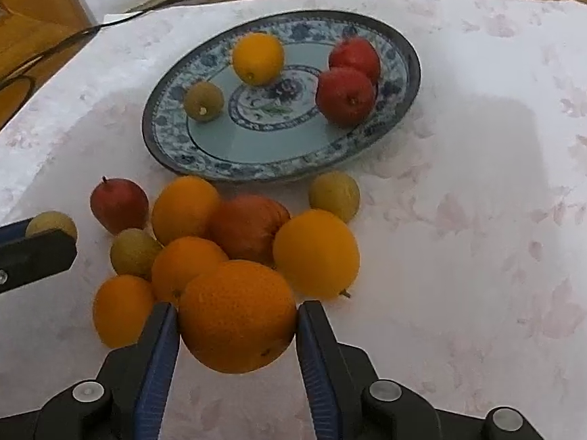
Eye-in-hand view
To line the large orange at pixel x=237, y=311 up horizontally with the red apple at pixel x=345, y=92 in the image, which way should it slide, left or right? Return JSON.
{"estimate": "right"}

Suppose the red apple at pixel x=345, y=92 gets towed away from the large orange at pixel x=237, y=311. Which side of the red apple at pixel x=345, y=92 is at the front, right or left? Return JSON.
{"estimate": "right"}

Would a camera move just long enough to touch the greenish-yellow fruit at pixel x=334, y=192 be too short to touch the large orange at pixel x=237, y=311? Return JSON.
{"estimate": "no"}

